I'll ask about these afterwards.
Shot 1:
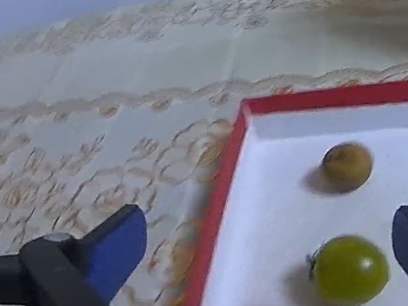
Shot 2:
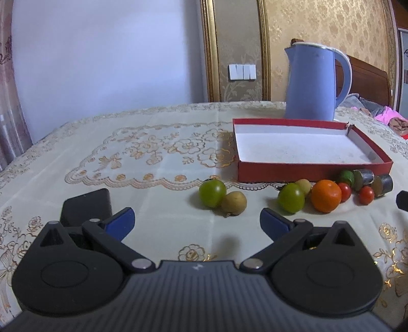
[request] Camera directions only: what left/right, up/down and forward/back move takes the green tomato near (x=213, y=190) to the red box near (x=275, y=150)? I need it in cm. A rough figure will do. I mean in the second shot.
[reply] 13 cm to the right, 6 cm up, 12 cm forward
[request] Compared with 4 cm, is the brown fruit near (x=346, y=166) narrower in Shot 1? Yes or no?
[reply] Yes
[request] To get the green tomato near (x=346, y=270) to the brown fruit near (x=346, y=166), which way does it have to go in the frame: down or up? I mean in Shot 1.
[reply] Up
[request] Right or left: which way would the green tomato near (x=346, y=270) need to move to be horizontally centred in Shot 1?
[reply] Left
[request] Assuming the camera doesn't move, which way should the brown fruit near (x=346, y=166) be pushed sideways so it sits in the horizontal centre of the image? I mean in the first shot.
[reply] Left
